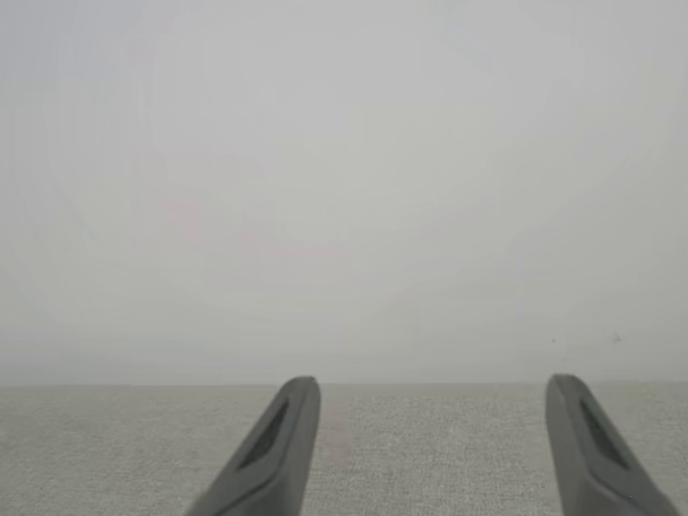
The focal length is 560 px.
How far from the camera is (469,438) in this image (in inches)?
13.65

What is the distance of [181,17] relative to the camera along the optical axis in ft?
1.547

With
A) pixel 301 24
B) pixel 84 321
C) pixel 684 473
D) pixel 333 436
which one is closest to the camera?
pixel 684 473

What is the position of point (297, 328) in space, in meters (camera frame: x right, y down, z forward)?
(-0.045, 0.070, 0.553)

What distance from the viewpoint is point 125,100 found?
50.1 cm

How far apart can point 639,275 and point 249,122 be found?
37.5 cm

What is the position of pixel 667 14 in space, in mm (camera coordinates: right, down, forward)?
(254, -194, 421)

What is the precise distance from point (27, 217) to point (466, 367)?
43.6cm

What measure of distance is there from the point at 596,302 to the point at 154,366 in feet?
1.455

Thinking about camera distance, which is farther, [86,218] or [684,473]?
[86,218]

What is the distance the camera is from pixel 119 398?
463 millimetres

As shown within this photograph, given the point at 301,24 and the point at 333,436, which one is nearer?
the point at 333,436

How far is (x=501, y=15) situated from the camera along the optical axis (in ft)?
1.433

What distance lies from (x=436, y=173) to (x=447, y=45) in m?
0.103

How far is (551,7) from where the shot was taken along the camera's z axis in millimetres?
430

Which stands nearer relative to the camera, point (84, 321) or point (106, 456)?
point (106, 456)

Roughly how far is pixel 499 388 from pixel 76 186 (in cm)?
41.0

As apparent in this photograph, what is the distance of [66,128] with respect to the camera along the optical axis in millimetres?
518

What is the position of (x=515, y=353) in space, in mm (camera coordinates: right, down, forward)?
(168, 94, 530)

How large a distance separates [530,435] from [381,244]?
22.9 centimetres

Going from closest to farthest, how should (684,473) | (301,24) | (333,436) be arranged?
(684,473) < (333,436) < (301,24)

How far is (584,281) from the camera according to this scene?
0.498 m

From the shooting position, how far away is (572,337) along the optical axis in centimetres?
51.7
